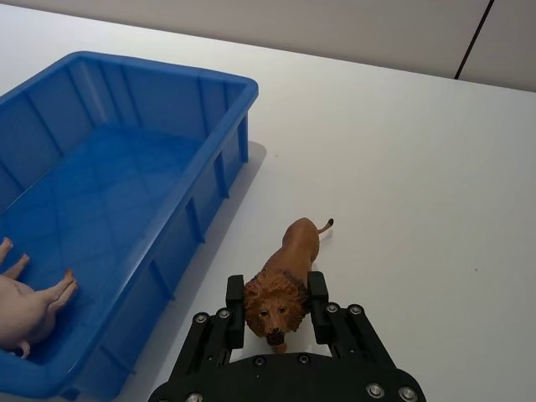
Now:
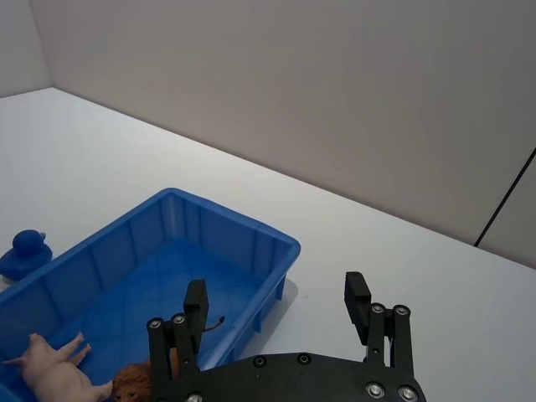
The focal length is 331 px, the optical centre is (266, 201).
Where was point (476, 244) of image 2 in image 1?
[456, 77]
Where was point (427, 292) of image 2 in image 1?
[411, 129]
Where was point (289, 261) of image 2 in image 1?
[246, 100]
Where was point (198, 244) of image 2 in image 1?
[136, 125]
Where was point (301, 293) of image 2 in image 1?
[270, 153]
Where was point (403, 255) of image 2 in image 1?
[379, 99]
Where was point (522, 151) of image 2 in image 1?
out of view
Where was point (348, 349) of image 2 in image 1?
[334, 197]
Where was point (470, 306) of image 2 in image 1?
[459, 134]
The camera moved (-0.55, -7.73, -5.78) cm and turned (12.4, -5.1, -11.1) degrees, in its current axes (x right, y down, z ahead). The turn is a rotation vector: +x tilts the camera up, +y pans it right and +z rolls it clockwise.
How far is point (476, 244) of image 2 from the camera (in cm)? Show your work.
In image 1: (456, 77)
Lens distortion: small
Corrected for the turn = (456, 77) rotated by (-12.4, 5.1, 11.1) degrees = (502, 190)
Disparity in y = 190 - 244 = -54 px
Pixels from centre = 190 - 201 = -11 px
Depth = (focal length * move down - pixels from centre * move ahead) / disparity = (331 * (-7.73) - (-11) * (-5.78)) / (-54) = (-2558.63 - 63.58) / (-54) = -2622.21 / (-54) = 48.6 cm
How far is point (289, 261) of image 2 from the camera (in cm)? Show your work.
In image 1: (246, 100)
Lens distortion: small
Corrected for the turn = (246, 100) rotated by (-12.4, 5.1, 11.1) degrees = (288, 175)
Disparity in y = 175 - 261 = -86 px
Pixels from centre = 175 - 201 = -26 px
Depth = (focal length * move down - pixels from centre * move ahead) / disparity = (331 * (-7.73) - (-26) * (-5.78)) / (-86) = (-2558.63 - 150.28) / (-86) = -2708.91 / (-86) = 31.5 cm
